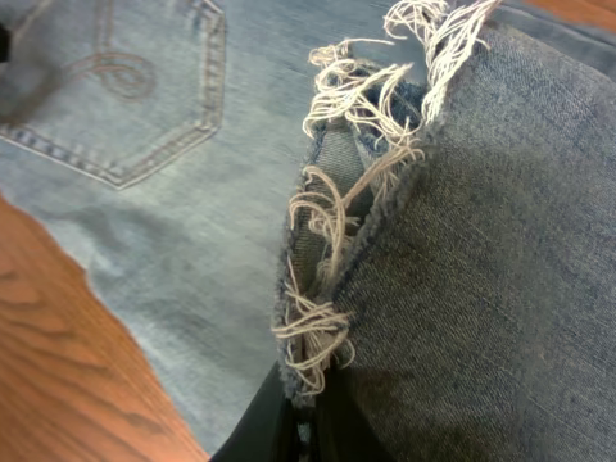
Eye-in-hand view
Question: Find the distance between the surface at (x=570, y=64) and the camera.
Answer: 17 cm

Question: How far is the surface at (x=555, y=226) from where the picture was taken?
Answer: 17 cm

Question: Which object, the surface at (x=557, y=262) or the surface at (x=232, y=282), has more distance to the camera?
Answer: The surface at (x=232, y=282)

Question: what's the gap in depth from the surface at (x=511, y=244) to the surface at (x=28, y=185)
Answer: 7 cm

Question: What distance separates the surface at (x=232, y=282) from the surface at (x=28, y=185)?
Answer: 13 cm

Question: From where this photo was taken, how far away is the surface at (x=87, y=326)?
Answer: 25 cm

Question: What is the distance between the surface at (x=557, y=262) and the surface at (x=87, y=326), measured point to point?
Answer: 25 cm

